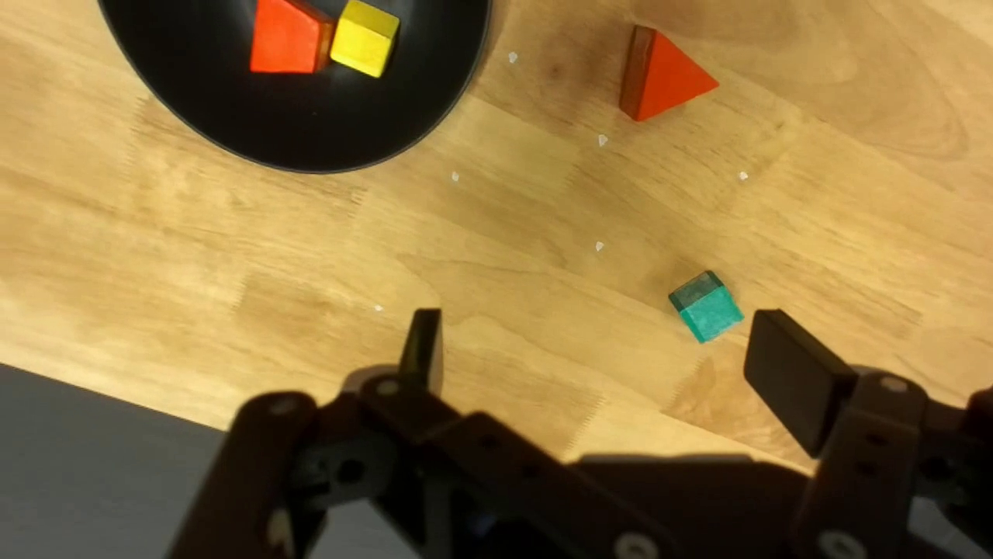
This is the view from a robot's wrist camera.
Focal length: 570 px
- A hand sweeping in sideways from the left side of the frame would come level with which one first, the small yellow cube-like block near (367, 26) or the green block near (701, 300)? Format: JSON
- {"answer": "the small yellow cube-like block"}
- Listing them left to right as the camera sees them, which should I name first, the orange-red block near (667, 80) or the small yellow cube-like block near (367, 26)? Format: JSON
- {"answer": "the small yellow cube-like block"}
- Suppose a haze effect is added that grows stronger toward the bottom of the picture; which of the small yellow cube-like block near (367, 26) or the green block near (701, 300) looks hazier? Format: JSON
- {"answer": "the green block"}
